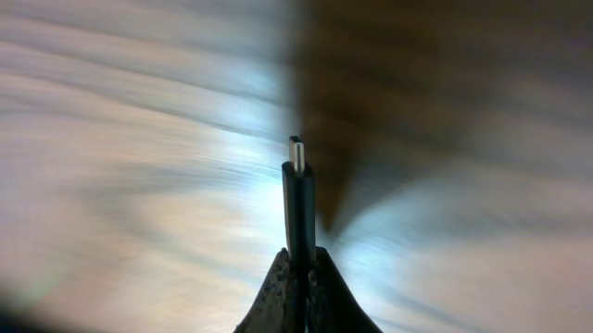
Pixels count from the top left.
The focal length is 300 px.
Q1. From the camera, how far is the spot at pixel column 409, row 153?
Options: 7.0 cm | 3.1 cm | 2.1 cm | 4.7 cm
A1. 7.0 cm

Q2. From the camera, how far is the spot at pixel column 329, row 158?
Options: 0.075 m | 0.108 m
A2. 0.075 m

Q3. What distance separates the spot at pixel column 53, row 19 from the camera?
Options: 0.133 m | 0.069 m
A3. 0.069 m

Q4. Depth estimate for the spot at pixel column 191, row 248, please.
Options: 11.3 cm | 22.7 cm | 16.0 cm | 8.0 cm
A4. 11.3 cm

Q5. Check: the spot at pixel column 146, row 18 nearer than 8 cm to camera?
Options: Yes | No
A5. Yes

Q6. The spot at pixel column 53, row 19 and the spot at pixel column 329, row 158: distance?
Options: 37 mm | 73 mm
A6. 73 mm

